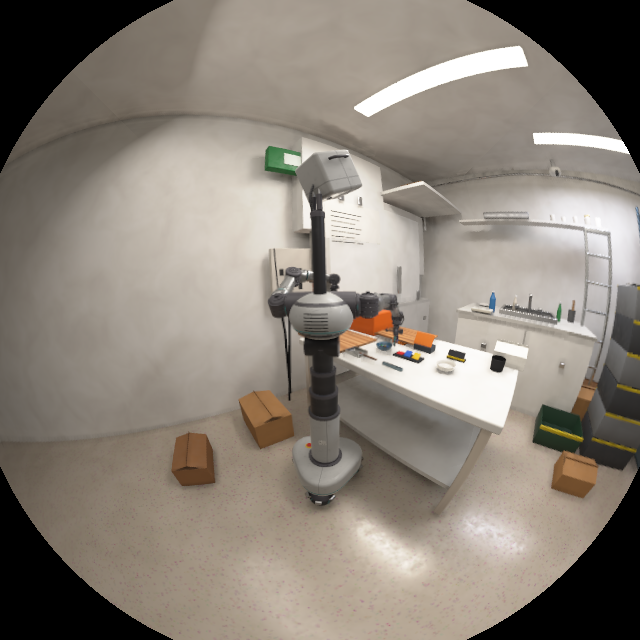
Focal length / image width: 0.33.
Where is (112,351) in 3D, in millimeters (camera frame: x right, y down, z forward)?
(-1646, 250, 1094)

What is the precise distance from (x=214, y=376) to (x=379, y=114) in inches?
114.87

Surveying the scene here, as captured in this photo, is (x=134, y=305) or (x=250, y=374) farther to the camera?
(x=250, y=374)

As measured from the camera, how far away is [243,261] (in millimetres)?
1657

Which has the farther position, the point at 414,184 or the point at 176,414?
the point at 414,184

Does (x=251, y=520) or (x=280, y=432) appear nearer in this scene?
(x=251, y=520)

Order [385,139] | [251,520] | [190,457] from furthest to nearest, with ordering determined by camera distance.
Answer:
[385,139] > [190,457] > [251,520]

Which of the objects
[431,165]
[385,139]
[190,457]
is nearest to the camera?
[190,457]

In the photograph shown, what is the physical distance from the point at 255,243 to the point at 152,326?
110.5cm

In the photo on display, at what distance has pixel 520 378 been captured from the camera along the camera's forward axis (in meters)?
1.302

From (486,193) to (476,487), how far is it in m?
3.461

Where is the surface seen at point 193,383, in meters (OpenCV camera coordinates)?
(-1.092, 0.548, 1.552)

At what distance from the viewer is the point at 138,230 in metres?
1.091

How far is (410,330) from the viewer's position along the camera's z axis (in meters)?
1.572

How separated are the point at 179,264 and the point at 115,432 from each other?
5.525 ft

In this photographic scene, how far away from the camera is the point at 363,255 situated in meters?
2.158

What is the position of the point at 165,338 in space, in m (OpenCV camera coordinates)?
(-1.228, 0.147, 1.372)

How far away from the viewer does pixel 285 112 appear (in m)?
1.294

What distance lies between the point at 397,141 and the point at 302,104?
1.213m

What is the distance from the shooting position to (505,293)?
7.071 ft

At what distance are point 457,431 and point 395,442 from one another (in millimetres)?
448

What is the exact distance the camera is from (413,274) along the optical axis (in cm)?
279.1

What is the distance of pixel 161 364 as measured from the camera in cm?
136.9
